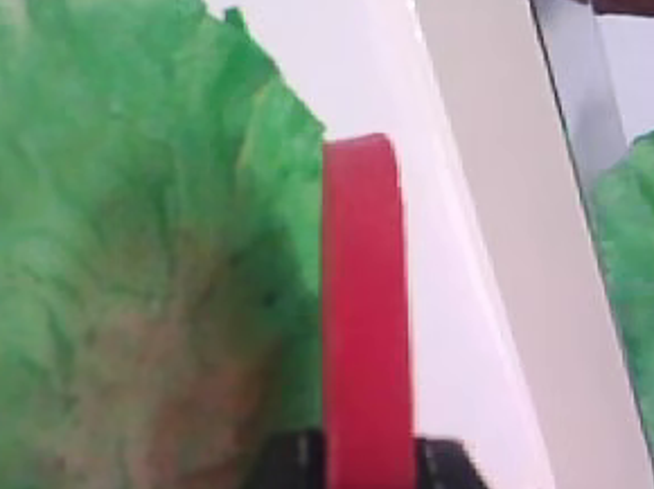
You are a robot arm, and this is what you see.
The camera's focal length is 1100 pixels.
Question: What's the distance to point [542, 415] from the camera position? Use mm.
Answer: ~282 mm

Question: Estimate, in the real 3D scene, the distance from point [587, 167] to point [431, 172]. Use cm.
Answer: ~5.0 cm

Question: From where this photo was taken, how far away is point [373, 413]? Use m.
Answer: ~0.102 m

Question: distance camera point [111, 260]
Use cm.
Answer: ~15.9 cm

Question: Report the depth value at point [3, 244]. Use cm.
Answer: ~14.5 cm

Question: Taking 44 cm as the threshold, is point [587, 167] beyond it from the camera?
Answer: no

